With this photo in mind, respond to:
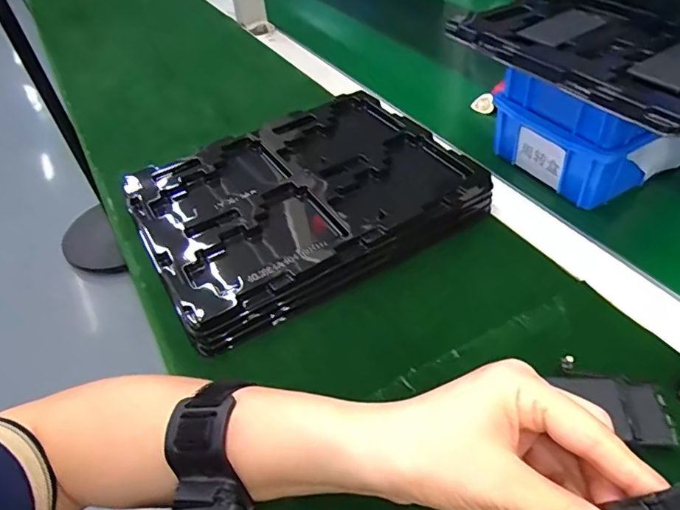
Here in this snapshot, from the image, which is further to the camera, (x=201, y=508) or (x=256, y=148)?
(x=256, y=148)

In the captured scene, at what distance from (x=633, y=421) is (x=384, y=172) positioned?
27.3 centimetres

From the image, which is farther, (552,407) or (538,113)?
(538,113)

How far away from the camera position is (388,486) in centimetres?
21.7

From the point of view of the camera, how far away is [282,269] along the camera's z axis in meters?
0.369

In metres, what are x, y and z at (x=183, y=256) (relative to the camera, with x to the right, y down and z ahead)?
(-0.120, 0.001, 0.381)

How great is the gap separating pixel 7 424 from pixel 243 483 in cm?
14.0

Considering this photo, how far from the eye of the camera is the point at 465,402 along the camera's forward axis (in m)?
0.220

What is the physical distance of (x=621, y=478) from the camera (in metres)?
0.199

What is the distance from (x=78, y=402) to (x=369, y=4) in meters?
1.174

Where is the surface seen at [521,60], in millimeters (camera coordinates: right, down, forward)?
(136, -146, 372)

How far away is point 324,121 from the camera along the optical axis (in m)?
0.510

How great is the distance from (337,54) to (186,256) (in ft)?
2.423

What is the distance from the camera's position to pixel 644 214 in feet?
1.595

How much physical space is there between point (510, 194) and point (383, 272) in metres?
0.138

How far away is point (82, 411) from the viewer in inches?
11.32

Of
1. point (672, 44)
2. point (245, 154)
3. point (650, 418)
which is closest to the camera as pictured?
point (650, 418)

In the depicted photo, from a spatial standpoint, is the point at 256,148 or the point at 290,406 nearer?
the point at 290,406

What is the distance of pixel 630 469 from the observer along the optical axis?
0.197 meters

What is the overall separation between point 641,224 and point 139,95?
673 millimetres

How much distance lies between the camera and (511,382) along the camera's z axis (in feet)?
0.715

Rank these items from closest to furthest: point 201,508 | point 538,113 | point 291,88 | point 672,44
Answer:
point 201,508, point 672,44, point 538,113, point 291,88

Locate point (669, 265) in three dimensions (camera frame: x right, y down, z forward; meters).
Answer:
(0.305, 0.010, 0.459)
